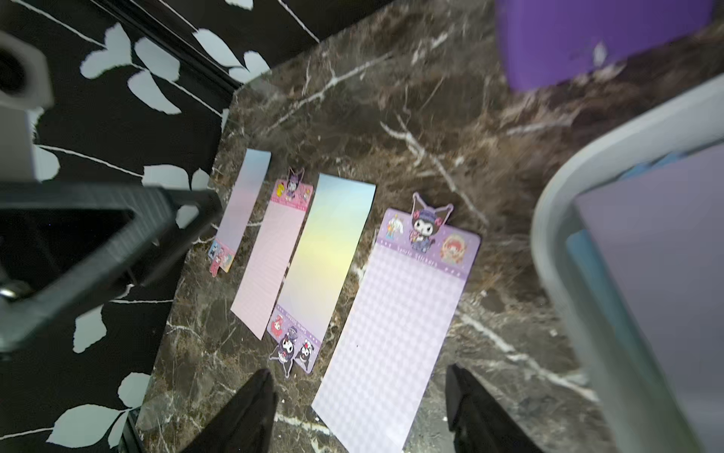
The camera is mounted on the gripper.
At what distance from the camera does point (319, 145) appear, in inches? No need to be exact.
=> Roughly 14 in from the viewpoint.
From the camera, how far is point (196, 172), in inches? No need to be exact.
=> It's about 24 in away.
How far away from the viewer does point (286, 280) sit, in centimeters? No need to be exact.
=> Estimated at 33 cm.
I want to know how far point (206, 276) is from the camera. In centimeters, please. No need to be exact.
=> It's 48 cm away.
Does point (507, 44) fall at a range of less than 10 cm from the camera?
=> no
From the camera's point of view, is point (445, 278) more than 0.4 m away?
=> no
